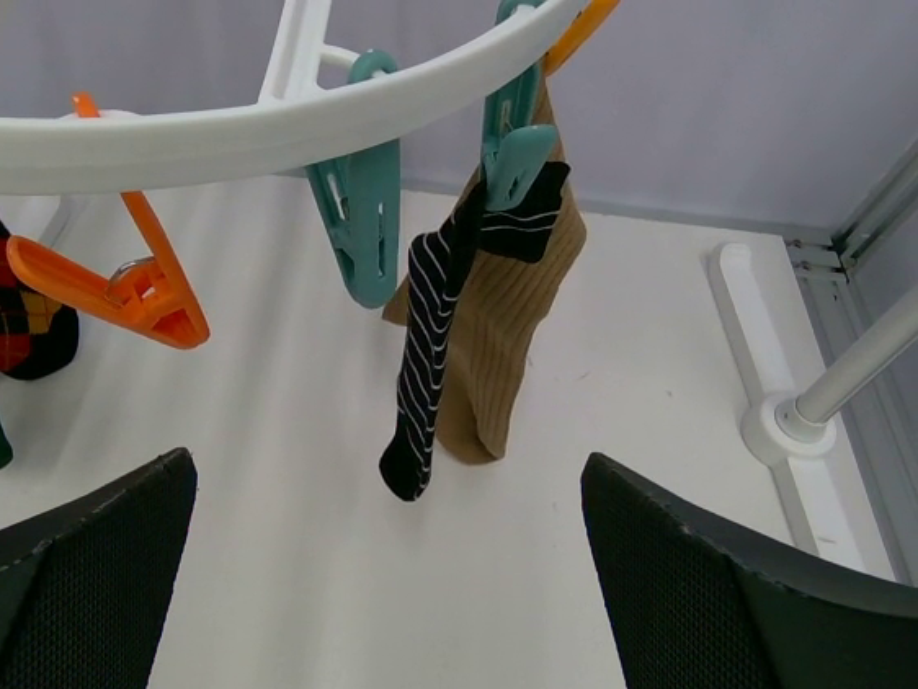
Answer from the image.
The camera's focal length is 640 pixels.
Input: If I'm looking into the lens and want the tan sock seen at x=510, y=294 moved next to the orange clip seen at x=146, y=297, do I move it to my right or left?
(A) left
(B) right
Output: B
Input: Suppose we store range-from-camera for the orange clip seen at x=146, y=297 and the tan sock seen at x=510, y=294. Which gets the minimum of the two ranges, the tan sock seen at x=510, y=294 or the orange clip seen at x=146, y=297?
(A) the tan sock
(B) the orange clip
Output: B
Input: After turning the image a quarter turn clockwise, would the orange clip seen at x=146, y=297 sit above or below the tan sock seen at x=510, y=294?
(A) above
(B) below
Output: A
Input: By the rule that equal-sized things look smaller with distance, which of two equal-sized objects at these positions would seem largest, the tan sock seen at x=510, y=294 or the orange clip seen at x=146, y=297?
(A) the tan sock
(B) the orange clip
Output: B
